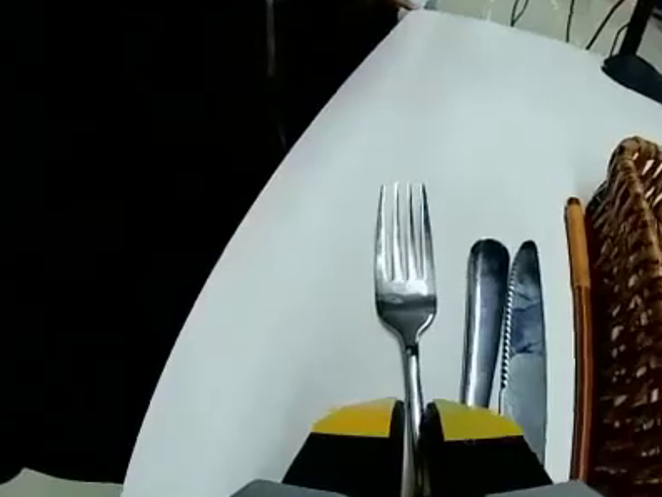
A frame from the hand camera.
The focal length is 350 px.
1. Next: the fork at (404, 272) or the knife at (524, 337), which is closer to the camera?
knife
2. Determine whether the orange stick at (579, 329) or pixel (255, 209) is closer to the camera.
orange stick at (579, 329)
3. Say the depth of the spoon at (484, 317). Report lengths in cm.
13.8
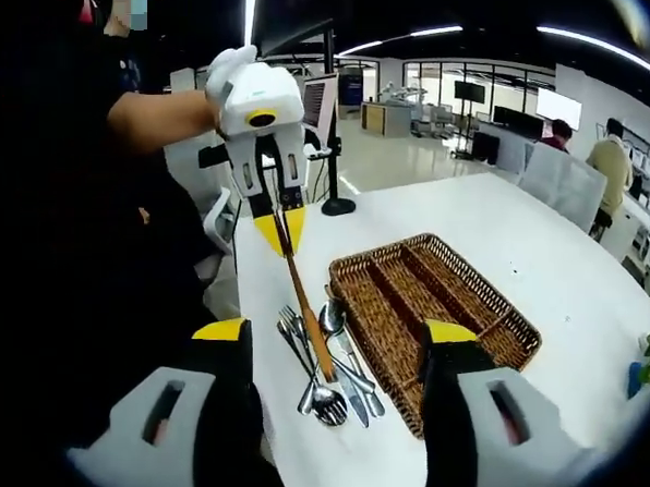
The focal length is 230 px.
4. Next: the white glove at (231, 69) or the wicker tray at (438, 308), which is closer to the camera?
white glove
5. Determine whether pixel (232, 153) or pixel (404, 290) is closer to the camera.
pixel (232, 153)
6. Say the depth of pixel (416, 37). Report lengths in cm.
336.0
